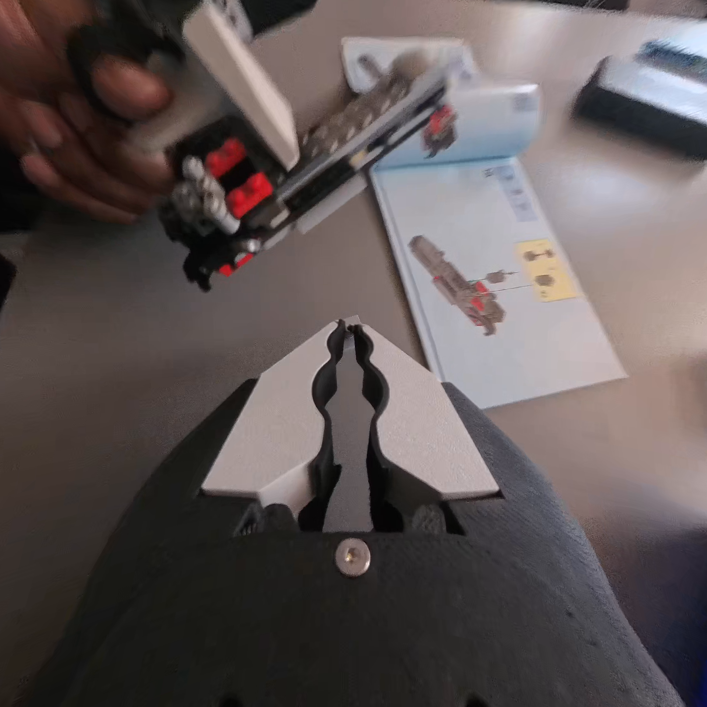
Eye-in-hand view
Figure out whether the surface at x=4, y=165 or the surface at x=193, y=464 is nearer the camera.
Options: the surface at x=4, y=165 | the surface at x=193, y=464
the surface at x=193, y=464
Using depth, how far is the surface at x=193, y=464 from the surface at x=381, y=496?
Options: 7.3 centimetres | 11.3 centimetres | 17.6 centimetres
11.3 centimetres
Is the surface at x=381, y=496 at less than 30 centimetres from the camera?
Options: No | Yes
Yes
